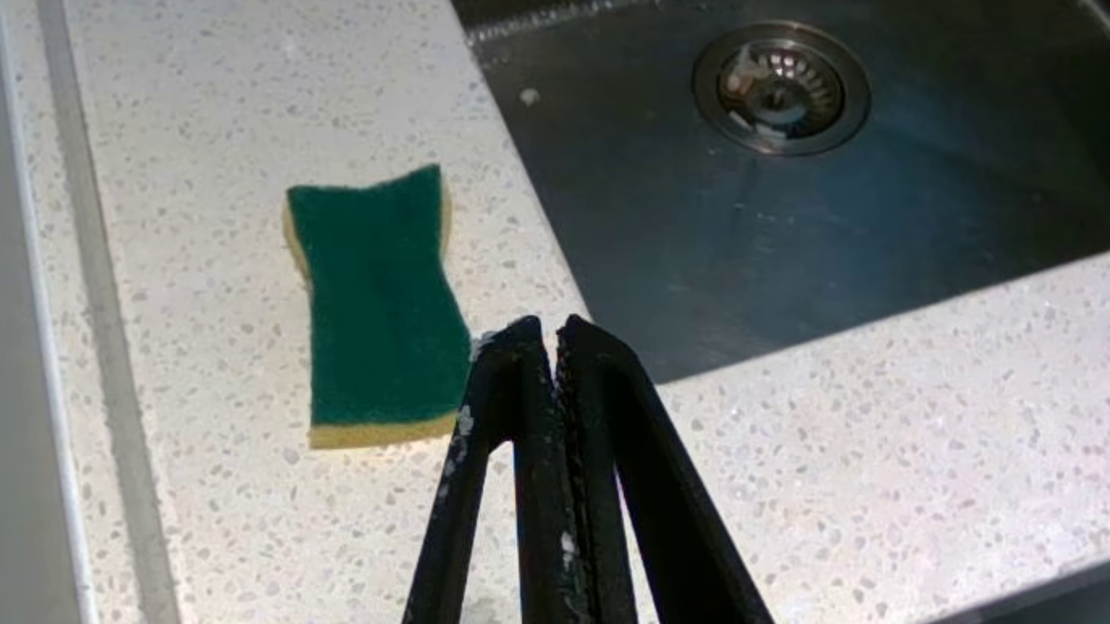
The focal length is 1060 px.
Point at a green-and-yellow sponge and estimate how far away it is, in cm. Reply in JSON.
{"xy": [382, 303], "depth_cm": 36.1}
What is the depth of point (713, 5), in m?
0.745
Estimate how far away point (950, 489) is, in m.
0.331
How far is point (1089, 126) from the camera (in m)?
0.687
